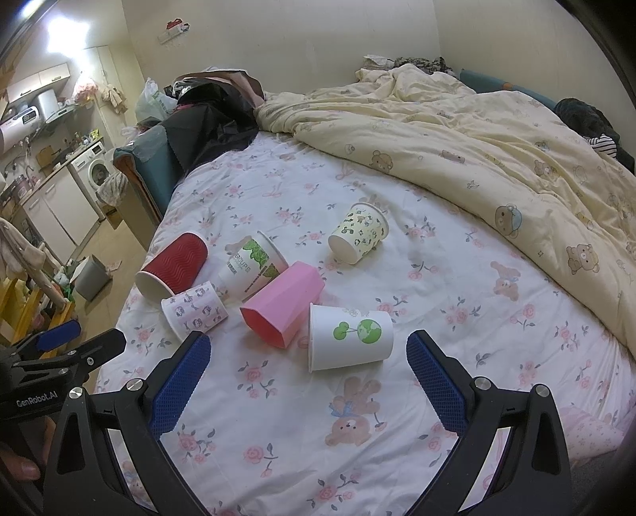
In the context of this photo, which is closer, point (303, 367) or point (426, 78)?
point (303, 367)

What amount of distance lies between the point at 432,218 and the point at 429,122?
45.5cm

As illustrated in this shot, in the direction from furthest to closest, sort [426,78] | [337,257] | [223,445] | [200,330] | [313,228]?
[426,78] > [313,228] > [337,257] > [200,330] > [223,445]

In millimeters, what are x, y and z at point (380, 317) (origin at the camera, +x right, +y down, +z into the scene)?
(71, 52, 229)

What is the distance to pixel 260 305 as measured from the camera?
25.0cm

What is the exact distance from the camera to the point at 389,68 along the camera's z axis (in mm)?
1084

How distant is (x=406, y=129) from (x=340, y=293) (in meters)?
0.427

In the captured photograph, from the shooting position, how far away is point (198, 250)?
1.225ft

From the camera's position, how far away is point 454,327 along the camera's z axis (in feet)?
0.806

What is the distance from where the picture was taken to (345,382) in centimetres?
23.4

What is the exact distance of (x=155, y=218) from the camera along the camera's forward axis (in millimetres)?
564

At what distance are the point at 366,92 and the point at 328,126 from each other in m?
0.640

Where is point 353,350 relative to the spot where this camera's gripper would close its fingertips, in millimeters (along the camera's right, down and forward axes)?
(41, 43, 84)

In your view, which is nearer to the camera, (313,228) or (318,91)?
(313,228)

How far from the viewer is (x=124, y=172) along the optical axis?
45.5 cm

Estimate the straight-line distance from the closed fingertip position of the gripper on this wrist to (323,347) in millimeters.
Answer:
89

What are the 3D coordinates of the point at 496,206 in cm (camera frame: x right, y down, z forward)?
(29.5, -9.0, 29.3)

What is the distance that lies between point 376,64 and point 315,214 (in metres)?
1.362

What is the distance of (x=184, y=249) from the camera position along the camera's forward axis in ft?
1.154

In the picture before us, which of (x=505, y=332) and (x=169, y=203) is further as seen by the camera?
(x=169, y=203)

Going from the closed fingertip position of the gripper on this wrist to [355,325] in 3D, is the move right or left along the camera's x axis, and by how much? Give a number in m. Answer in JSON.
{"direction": "right", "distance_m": 0.043}

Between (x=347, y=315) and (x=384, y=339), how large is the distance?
0.043 metres

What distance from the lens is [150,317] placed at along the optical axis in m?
0.327

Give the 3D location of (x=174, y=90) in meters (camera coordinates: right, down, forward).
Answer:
(-0.739, -0.961, 0.944)

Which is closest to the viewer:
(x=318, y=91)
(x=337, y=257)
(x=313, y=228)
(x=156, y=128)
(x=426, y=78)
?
(x=337, y=257)

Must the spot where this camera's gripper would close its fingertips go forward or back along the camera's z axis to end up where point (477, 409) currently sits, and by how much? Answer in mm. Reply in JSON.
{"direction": "back", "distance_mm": 77}

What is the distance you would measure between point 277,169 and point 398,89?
746 mm
